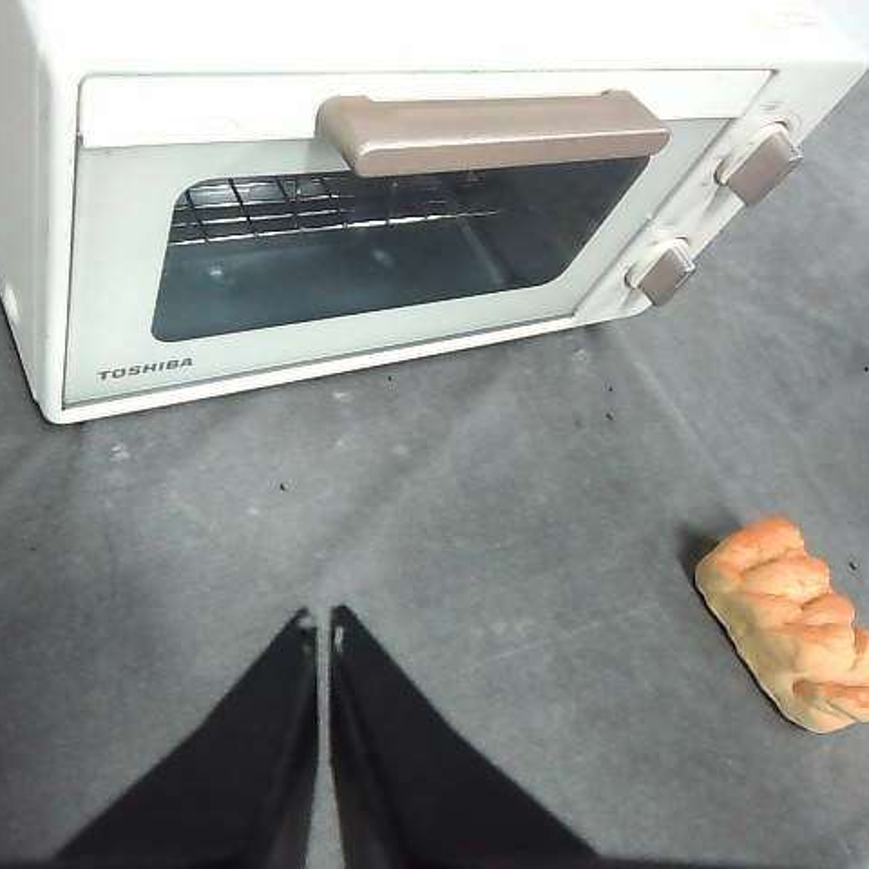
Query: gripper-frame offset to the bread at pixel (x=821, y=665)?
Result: right 9.1 in, down 6.4 in, forward 8.1 in
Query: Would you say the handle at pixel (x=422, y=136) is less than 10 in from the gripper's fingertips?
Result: yes
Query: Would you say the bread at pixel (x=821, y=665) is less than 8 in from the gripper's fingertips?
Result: no
